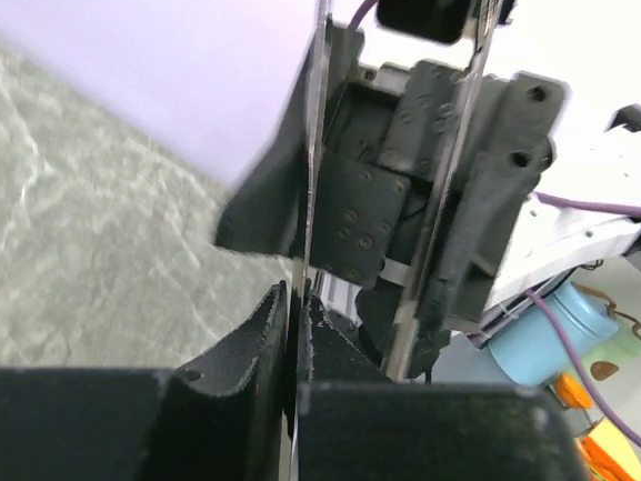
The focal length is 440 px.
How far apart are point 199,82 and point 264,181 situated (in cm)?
54.9

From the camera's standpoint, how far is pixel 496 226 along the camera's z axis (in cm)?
16.7

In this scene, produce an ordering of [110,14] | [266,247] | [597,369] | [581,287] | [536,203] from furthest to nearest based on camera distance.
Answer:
[597,369]
[581,287]
[110,14]
[536,203]
[266,247]

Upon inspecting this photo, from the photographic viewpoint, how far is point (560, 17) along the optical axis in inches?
21.00

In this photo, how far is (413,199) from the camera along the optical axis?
0.608 ft

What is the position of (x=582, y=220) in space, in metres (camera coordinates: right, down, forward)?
(0.210, -0.016, 0.350)

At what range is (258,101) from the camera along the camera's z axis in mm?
618

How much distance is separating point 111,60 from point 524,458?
0.715 m

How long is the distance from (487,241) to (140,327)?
0.307 metres

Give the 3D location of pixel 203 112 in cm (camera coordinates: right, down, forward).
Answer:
(-17.1, -18.7, 63.5)

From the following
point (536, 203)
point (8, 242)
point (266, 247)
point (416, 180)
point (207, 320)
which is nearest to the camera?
point (266, 247)

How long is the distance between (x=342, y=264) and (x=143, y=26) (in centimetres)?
56.4

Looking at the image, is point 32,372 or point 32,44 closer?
point 32,372

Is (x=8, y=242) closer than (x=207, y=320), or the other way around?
(x=8, y=242)

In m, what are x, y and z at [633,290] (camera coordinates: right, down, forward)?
(0.549, 0.087, 0.762)

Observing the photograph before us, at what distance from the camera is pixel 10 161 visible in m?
0.421

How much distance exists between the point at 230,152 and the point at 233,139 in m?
0.022

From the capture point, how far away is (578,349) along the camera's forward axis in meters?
0.664

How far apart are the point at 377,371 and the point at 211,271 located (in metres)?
0.419

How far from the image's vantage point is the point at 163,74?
61.5 cm

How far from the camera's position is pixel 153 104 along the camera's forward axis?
637mm

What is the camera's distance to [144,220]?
476 mm

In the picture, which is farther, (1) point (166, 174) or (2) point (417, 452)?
(1) point (166, 174)
